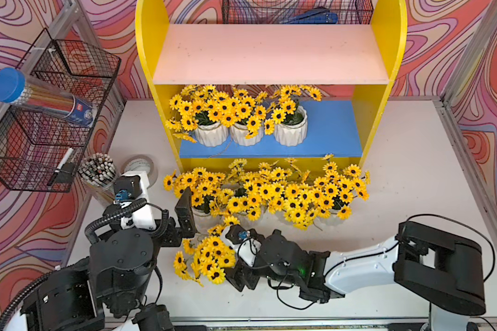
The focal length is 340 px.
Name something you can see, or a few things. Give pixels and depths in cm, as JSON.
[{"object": "clear tube with blue cap", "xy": [82, 111], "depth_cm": 76.7}]
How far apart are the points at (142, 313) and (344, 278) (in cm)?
39.3
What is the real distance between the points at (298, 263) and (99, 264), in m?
0.356
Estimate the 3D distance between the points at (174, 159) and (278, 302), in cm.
45.1
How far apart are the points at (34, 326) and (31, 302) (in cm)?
2.8
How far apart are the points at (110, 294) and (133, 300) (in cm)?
3.8
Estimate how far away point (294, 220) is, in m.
0.813
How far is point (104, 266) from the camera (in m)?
0.402
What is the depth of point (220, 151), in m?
0.913
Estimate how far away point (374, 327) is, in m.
0.784
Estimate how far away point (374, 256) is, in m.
0.540
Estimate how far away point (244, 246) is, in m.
0.687
